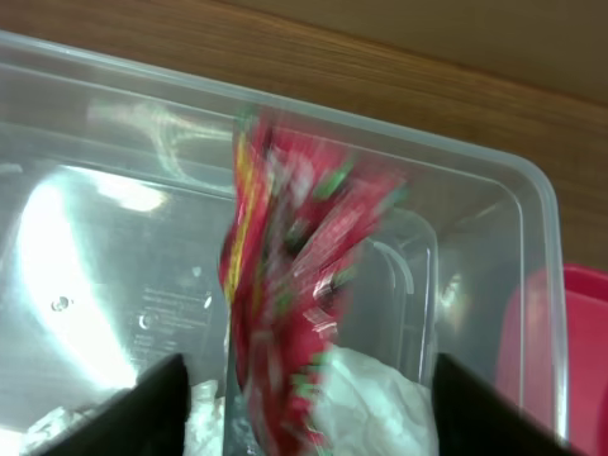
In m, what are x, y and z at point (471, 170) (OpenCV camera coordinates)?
(0.074, -0.026, 0.180)

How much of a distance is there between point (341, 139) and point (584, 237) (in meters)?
0.21

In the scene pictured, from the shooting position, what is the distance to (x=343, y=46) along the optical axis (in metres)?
0.31

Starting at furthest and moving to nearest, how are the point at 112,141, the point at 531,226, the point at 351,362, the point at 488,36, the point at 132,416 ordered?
the point at 488,36
the point at 112,141
the point at 351,362
the point at 531,226
the point at 132,416

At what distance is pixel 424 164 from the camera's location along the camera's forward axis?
18.3 cm

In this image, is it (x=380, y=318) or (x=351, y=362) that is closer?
(x=351, y=362)

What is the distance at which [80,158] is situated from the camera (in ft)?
0.83

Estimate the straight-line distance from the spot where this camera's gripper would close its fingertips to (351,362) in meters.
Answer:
0.11

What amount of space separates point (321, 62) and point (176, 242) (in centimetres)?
16.6

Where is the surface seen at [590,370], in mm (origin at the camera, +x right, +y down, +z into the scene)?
(183, 91, 255)

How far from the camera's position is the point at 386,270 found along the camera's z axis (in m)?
0.26

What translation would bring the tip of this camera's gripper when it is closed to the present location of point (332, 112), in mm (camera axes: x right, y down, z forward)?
(11, -83, 77)

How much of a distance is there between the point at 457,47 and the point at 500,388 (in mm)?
247

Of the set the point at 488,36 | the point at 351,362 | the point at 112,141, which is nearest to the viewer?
the point at 351,362

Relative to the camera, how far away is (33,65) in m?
0.17

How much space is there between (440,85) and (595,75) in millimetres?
118

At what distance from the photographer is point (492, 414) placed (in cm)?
6.5

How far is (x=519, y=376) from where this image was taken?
16.0cm

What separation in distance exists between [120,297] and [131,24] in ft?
0.63

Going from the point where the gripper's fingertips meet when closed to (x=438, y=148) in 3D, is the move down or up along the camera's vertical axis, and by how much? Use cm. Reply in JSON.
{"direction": "up", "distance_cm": 6.7}

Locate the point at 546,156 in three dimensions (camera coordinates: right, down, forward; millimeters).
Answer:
(181, -53, 300)

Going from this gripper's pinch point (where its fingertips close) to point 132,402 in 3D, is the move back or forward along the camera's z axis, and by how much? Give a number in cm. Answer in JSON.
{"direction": "back", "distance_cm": 2.5}

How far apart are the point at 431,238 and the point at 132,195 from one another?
7.32 inches

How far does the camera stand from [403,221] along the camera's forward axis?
0.26 meters

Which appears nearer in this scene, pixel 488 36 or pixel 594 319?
pixel 594 319

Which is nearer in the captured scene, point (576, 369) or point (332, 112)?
point (332, 112)

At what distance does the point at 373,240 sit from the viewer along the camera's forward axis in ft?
0.86
